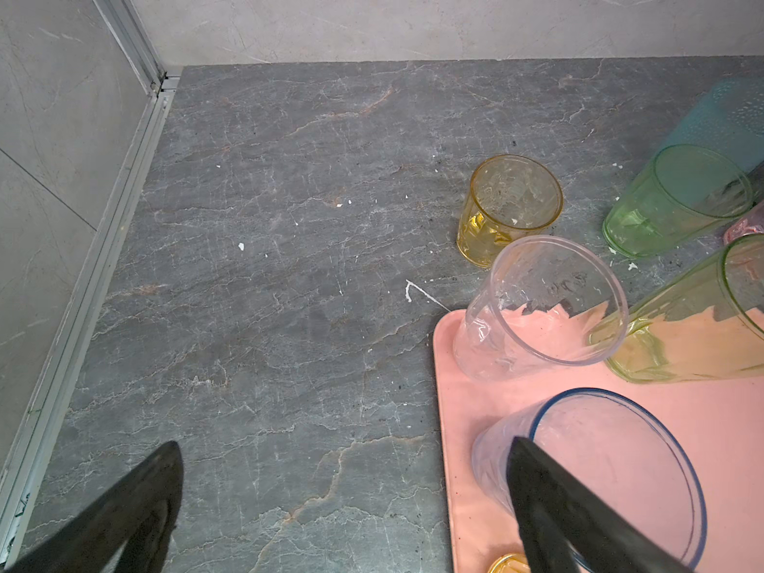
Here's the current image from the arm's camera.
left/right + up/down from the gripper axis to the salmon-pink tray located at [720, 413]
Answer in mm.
351 to the right, 156 down

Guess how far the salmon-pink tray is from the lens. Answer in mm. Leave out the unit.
303

